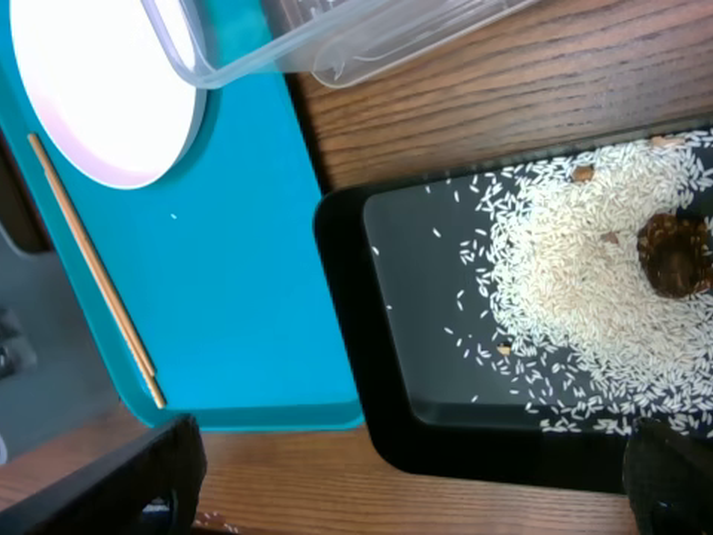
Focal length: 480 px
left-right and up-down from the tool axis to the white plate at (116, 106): left 23 cm, up 3 cm
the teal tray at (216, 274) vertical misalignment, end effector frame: down 9 cm
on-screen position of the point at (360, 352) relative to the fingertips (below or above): above
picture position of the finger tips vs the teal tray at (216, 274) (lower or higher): lower
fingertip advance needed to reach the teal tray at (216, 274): 27 cm
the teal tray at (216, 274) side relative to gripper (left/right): left
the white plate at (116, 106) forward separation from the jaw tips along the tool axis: 31 cm
